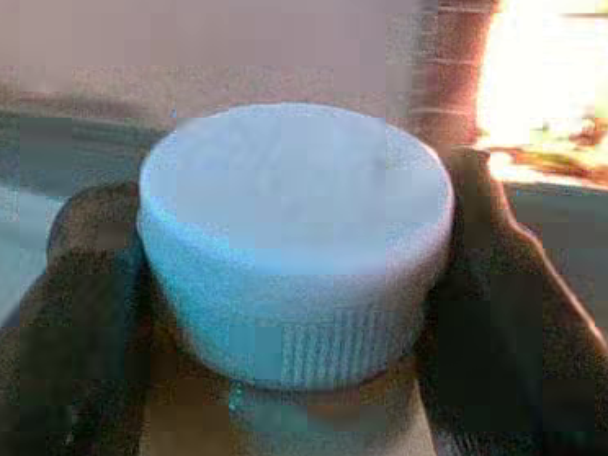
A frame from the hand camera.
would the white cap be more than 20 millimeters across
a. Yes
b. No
a
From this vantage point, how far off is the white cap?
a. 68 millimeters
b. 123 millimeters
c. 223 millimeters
a
